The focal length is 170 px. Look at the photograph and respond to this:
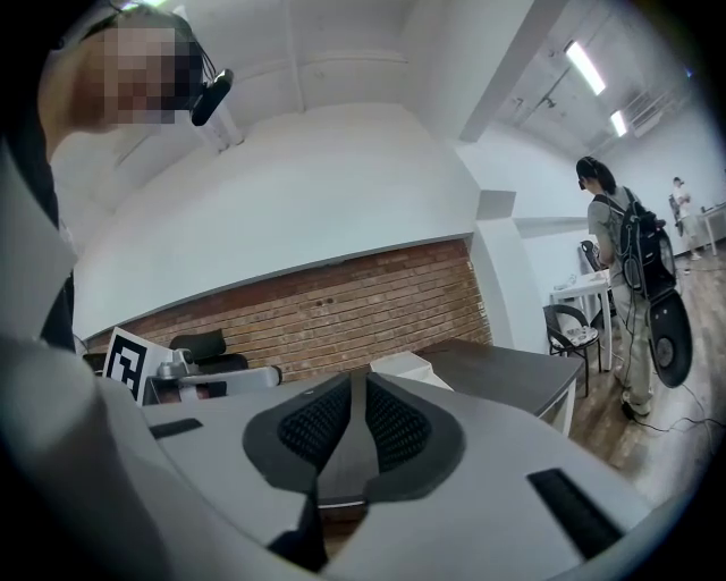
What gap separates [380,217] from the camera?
104.2cm

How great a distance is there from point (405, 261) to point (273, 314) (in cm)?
95.4

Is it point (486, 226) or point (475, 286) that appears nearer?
point (486, 226)

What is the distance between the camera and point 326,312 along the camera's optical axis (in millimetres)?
1068

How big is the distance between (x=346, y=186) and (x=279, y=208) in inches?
18.71

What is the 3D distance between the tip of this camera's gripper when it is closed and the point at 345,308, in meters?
0.980

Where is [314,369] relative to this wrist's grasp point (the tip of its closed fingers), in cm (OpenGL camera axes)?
(-28.3, -45.7, -89.9)

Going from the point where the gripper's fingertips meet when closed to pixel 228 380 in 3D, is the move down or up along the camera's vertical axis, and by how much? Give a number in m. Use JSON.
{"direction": "down", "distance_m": 0.033}

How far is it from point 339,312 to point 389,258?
49.5 cm

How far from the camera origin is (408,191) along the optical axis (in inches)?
42.83

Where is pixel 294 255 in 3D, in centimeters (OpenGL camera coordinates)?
(-39.6, 19.7, -97.6)

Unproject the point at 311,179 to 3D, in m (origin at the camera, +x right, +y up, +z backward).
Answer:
(-0.349, 0.771, -1.068)

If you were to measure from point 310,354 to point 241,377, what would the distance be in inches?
38.08

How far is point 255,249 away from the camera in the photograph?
0.972m

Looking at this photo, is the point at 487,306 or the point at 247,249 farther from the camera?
the point at 487,306

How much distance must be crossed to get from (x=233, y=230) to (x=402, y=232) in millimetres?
1138

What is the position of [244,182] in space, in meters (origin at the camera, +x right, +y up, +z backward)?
(-0.901, 0.828, -1.052)

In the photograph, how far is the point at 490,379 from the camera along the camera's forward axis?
0.461 meters

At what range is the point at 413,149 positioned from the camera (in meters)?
1.170

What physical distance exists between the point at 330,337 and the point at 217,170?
1.735 meters

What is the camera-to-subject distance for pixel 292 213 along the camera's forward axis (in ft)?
3.342

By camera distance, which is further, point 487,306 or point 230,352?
point 487,306

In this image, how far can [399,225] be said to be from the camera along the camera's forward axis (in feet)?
3.408

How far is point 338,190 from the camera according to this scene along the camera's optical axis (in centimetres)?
106.2

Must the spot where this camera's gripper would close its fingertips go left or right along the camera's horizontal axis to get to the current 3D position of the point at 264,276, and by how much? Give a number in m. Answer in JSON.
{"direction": "left", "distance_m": 0.585}
